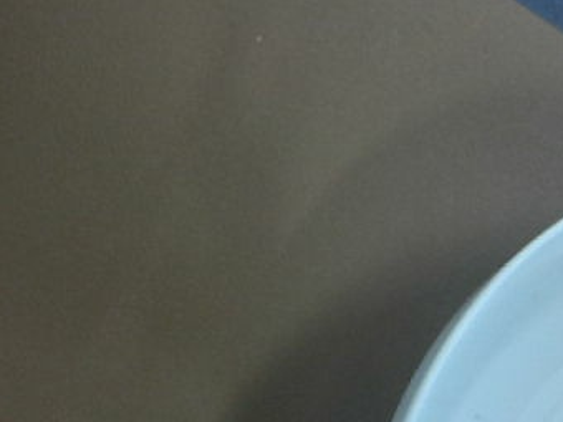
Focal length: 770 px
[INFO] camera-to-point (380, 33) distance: 185 millimeters
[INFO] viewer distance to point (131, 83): 167 millimeters
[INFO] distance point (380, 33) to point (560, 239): 64 millimeters
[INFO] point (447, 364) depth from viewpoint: 171 millimeters
